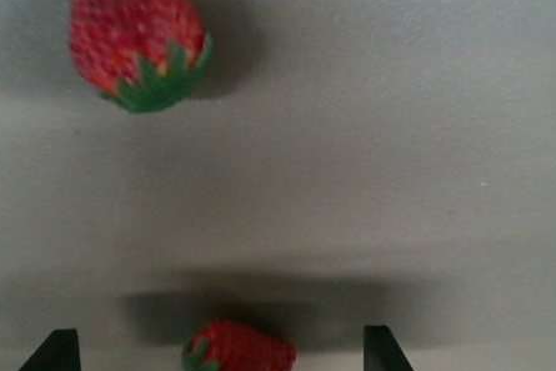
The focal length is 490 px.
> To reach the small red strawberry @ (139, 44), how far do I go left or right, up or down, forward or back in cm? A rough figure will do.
left: 1, up: 9, back: 5
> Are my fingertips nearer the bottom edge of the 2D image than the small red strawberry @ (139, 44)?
yes
